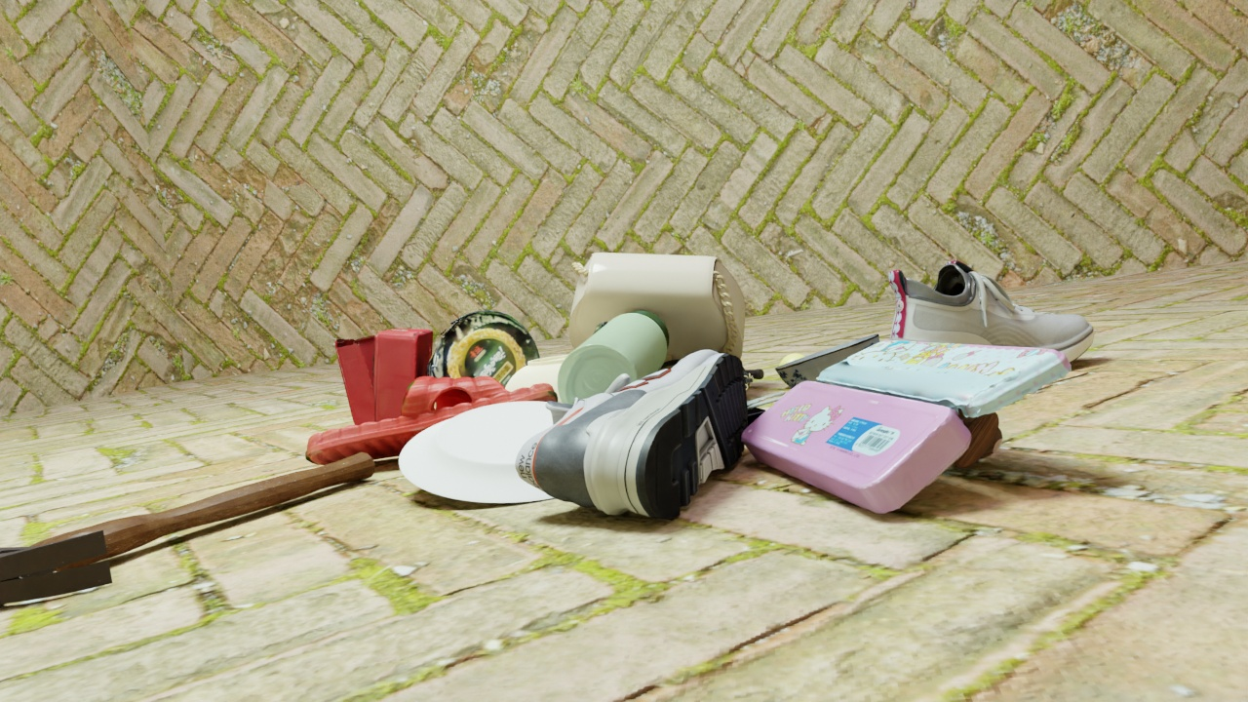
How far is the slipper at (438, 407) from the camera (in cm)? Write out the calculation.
Opposite edges: (320, 464), (546, 385)
Actual size parallel to the image plane ≈ 23.4 cm
Size in the image = √((546 - 320)² + (464 - 385)²) = 239 px
Focal length ≈ 890 px
Depth = focal length × actual size / size in the image = 890 × 23.4 / 239 = 87.1 cm
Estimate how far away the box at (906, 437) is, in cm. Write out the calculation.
Opposite edges: (743, 441), (1069, 363)
Actual size parallel to the image plane ≈ 22.2 cm
Size in the image = √((1069 - 743)² + (441 - 363)²) = 335 px
Depth = focal length × actual size / size in the image = 890 × 22.2 / 335 = 59.0 cm
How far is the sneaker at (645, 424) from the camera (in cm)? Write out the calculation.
Opposite edges: (561, 500), (737, 357)
Actual size parallel to the image plane ≈ 16.3 cm
Size in the image = √((737 - 561)² + (500 - 357)²) = 227 px
Depth = focal length × actual size / size in the image = 890 × 16.3 / 227 = 63.9 cm
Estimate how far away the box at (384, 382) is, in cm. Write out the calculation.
Opposite edges: (336, 350), (432, 350)
Actual size parallel to the image plane ≈ 12.3 cm
Size in the image = 432 - 336 = 96 px
Depth = focal length × actual size / size in the image = 890 × 12.3 / 96 = 114.0 cm
